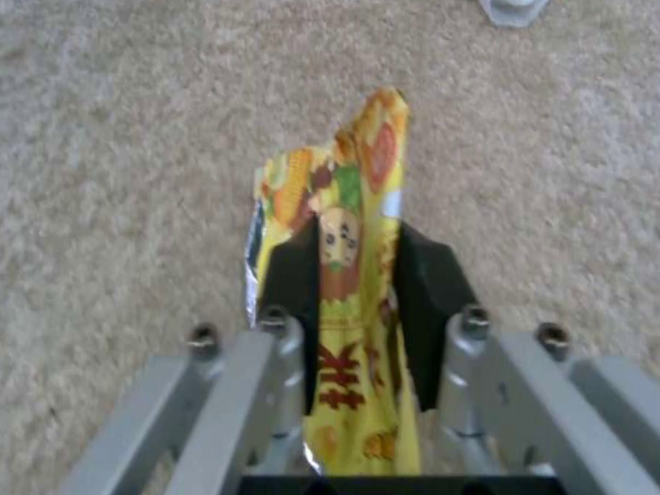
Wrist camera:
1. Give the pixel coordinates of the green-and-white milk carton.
I don't see any green-and-white milk carton in this image.
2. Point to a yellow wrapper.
(346,274)
